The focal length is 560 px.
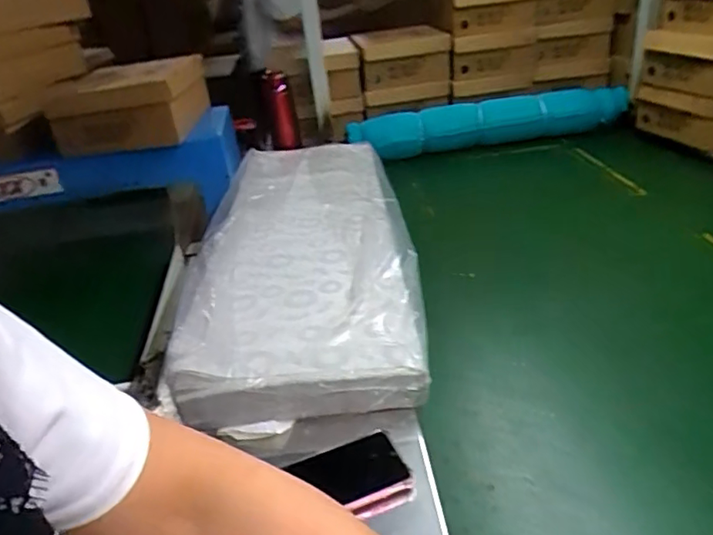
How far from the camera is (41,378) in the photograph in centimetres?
22.6

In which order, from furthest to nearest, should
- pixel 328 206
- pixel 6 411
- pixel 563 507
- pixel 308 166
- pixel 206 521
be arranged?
pixel 308 166 → pixel 328 206 → pixel 563 507 → pixel 206 521 → pixel 6 411

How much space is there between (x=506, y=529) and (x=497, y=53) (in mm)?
1523

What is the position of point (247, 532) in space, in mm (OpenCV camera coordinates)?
(-53, 130, 276)

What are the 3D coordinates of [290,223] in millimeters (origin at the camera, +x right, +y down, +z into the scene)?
(-125, -82, 1055)

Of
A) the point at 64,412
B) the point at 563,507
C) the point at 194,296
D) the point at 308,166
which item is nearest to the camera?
the point at 64,412

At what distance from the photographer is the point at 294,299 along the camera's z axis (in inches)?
32.17

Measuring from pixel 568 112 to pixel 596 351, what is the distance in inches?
38.02

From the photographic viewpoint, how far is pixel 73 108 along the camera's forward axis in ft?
4.389

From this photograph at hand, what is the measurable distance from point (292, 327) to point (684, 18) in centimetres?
118.6

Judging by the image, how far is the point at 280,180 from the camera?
4.292 feet

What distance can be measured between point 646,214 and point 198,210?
1030mm

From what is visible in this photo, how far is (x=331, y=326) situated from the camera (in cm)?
75.0

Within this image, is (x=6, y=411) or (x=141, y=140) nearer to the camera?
(x=6, y=411)

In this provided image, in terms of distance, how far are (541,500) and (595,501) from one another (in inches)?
2.05

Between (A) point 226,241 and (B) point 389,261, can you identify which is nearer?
(B) point 389,261

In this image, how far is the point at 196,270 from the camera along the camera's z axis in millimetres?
894

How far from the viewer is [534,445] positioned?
0.655 m

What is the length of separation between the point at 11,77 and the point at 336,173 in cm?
70.2

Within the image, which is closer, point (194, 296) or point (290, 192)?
point (194, 296)

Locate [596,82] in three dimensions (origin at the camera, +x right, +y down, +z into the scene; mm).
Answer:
(783, -606, 1836)

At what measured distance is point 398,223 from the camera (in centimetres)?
100.3

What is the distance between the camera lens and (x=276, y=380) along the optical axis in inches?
26.05
